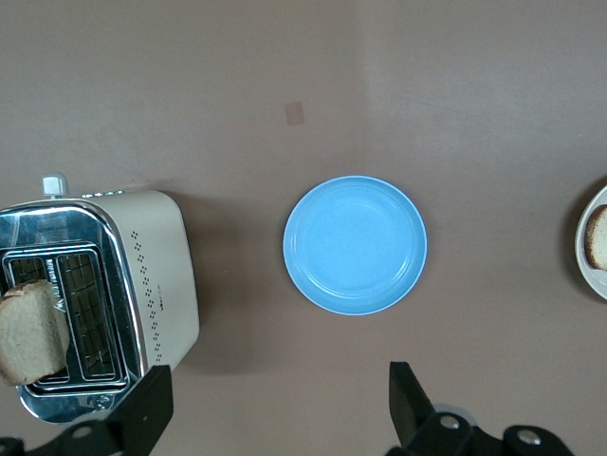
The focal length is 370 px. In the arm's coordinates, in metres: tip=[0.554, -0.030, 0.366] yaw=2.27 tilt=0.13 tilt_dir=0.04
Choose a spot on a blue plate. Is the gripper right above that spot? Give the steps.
Blue plate: at (355, 242)
Going straight down, the gripper lands at: (319, 227)
Gap right in the picture ≈ 0.050 m
Gap up in the picture ≈ -0.023 m
Picture right, in the arm's axes = (cos(yaw), sin(yaw)) = (cos(2.27), sin(2.27)) = (-0.644, 0.765)
Picture up, in the arm's axes = (-sin(yaw), cos(yaw)) = (-0.765, -0.644)
Move = gap right * picture right + gap up * picture up = 0.050 * (-0.644, 0.765) + (-0.023) * (-0.765, -0.644) = (-0.015, 0.053) m
New position = tip + move = (0.554, -0.030) + (-0.015, 0.053) = (0.539, 0.023) m
Distance to move = sqrt((-0.015)^2 + 0.053^2) = 0.055 m
Lined up (within 0.02 m)? 0.055 >= 0.02, so no
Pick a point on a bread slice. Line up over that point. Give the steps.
Bread slice: at (34, 332)
Going straight down, the gripper lands at: (319, 227)
Gap right in the picture ≈ -0.287 m
Gap up in the picture ≈ -0.076 m
Picture right, in the arm's axes = (cos(yaw), sin(yaw)) = (cos(2.27), sin(2.27)) = (-0.644, 0.765)
Picture up, in the arm's axes = (-sin(yaw), cos(yaw)) = (-0.765, -0.644)
Move = gap right * picture right + gap up * picture up = -0.287 * (-0.644, 0.765) + (-0.076) * (-0.765, -0.644) = (0.243, -0.171) m
New position = tip + move = (0.554, -0.030) + (0.243, -0.171) = (0.797, -0.201) m
Distance to move = sqrt(0.243^2 + (-0.171)^2) = 0.297 m
Already lined up (within 0.02 m)? 0.297 >= 0.02, so no
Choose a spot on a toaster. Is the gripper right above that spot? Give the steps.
Toaster: at (110, 251)
Going straight down, the gripper lands at: (319, 227)
Gap right in the picture ≈ -0.203 m
Gap up in the picture ≈ 0.007 m, ignoring height (the point only appears below the landing spot because of the viewpoint)
Picture right, in the arm's axes = (cos(yaw), sin(yaw)) = (cos(2.27), sin(2.27)) = (-0.644, 0.765)
Picture up, in the arm's axes = (-sin(yaw), cos(yaw)) = (-0.765, -0.644)
Move = gap right * picture right + gap up * picture up = -0.203 * (-0.644, 0.765) + 0.007 * (-0.765, -0.644) = (0.125, -0.160) m
New position = tip + move = (0.554, -0.030) + (0.125, -0.160) = (0.679, -0.190) m
Distance to move = sqrt(0.125^2 + (-0.160)^2) = 0.203 m
Lined up (within 0.02 m)? 0.203 >= 0.02, so no
